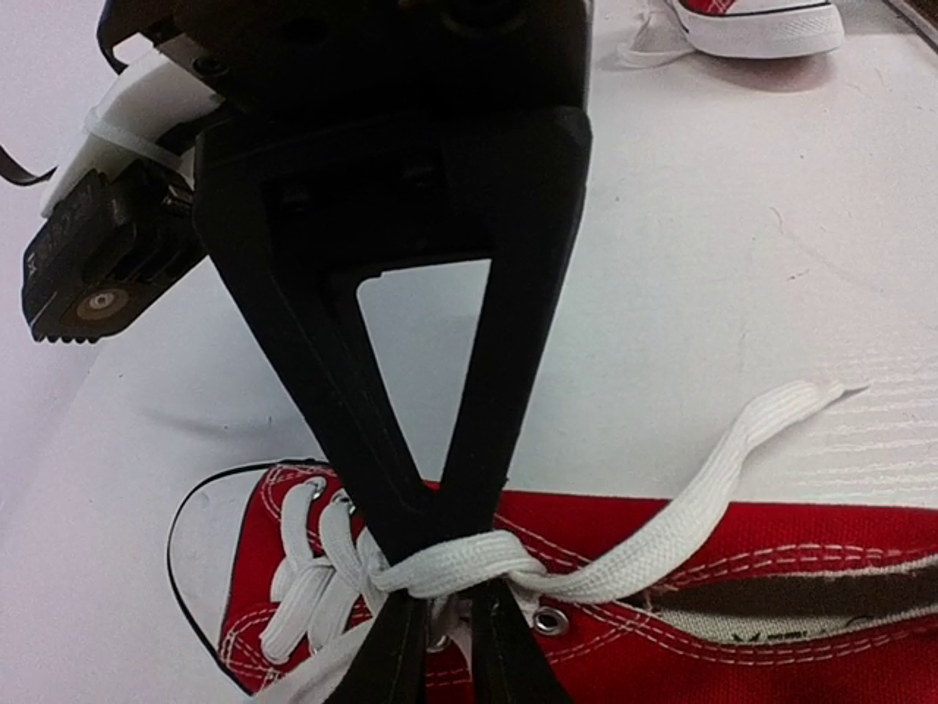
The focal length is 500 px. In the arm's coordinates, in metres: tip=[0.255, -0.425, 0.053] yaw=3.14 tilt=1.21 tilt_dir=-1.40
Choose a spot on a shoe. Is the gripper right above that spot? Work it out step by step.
Shoe: pixel (721, 28)
Going straight down, the gripper lands at: (457, 595)
Offset right in the picture ≈ 0.167 m
Offset up in the picture ≈ 0.260 m
Picture right, in the arm's axes = (cos(yaw), sin(yaw)) = (cos(3.14), sin(3.14)) = (-1.000, 0.002)
Picture up, in the arm's axes = (-sin(yaw), cos(yaw)) = (-0.002, -1.000)
Move = offset right × picture right + offset up × picture up = 0.167 × (-1.000, 0.002) + 0.260 × (-0.002, -1.000) = (-0.168, -0.260) m
Goal = tip + move = (0.255, -0.425) + (-0.168, -0.260) = (0.087, -0.685) m
Distance to move = √((-0.168)² + (-0.260)²) = 0.310 m
Lined up (within 0.02 m)? 0.310 ≥ 0.02, so no
